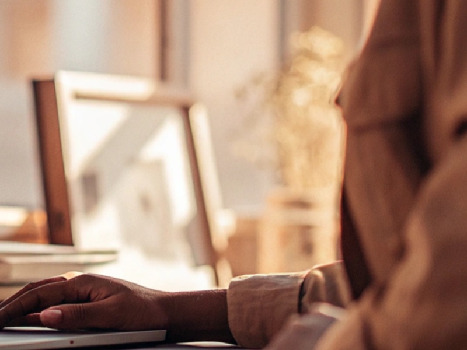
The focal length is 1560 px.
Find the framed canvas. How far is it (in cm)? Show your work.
Location: (128, 166)
Edges: (46, 81), (215, 265)
Apparent size = √((215 − 46)² + (265 − 81)²) = 250 px
Actual size ≈ 37.6 cm
Depth = focal length × actual size ÷ apparent size = 1560 × 37.6 ÷ 250 = 234.6 cm
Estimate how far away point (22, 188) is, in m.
2.938
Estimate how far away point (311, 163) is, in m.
3.106
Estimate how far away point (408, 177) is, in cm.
89.2
